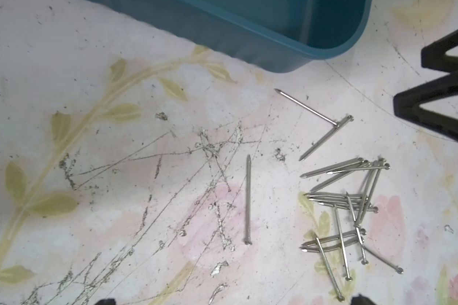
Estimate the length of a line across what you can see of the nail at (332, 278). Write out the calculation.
True size ≈ 7.0 cm
Edges: (315, 238), (342, 301)
Apparent size = √((342 − 315)² + (301 − 238)²) = 69 px
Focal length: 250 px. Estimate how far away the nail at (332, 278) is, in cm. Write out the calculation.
Depth = focal length × true size ÷ apparent size = 250 × 7.0 ÷ 69 = 25.4 cm
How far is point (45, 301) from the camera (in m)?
0.173
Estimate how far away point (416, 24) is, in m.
0.293
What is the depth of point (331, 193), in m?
0.250
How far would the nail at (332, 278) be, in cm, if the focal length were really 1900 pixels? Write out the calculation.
Depth = focal length × true size ÷ apparent size = 1900 × 7.0 ÷ 69 = 192.8 cm
